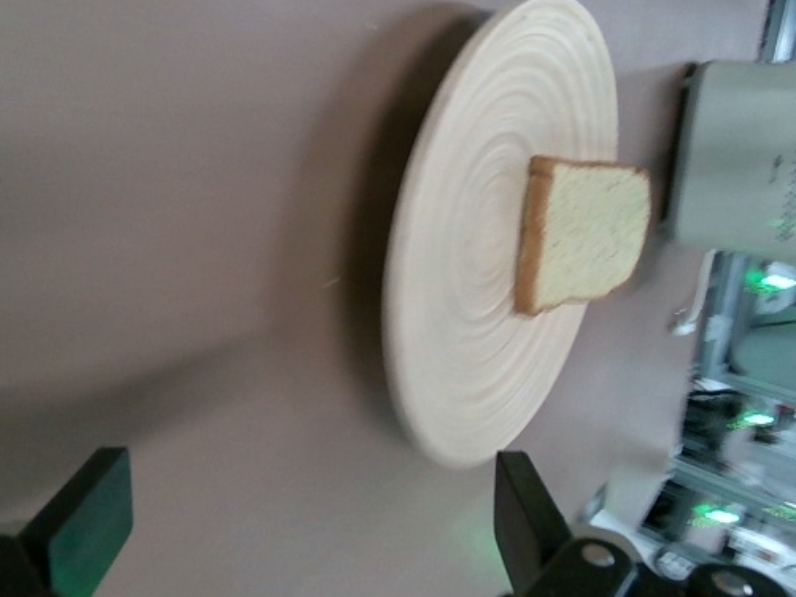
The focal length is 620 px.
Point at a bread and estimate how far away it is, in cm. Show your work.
Position in the image: (588, 208)
Edges: (576, 301), (592, 162)
Size in pixels = sqrt((592 - 576)**2 + (301 - 162)**2) = 140 px
Real size ~ 10.5 cm
Depth = focal length * real size / size in pixels = 620 * 10.5 / 140 = 46.5 cm
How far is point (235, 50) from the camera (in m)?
0.230
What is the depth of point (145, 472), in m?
0.235
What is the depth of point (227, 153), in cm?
23.7
